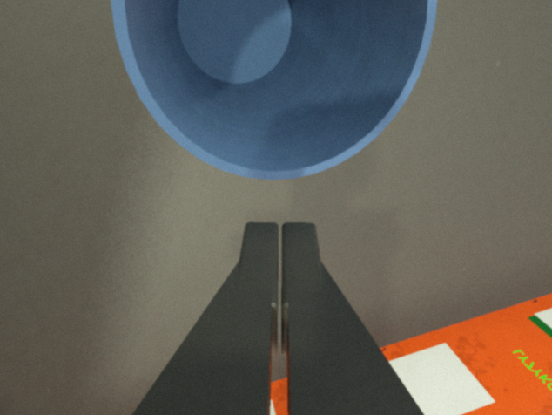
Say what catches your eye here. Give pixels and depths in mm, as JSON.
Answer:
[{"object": "cup", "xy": [273, 56], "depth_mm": 188}]

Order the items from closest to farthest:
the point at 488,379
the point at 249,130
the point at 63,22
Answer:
the point at 249,130 → the point at 63,22 → the point at 488,379

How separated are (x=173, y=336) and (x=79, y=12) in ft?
0.692

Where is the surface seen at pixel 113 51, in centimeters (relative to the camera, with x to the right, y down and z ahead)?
(-7.9, -7.6, 17.1)

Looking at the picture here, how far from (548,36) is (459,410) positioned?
13.57 inches

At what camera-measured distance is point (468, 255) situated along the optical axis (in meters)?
0.305

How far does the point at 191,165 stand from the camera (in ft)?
0.681

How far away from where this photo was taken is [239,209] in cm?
22.9

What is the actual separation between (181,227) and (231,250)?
1.49 inches

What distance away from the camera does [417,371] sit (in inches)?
16.08

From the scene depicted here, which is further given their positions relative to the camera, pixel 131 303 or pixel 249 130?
pixel 131 303

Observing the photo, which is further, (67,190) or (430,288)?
(430,288)

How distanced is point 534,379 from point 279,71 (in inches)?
16.66

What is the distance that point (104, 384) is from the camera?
26.8cm

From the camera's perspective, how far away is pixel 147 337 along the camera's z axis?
0.258 m

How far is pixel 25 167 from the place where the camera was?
0.185 m

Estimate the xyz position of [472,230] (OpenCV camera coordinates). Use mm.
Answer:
(160, 19, 293)

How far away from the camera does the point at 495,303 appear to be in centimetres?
34.7
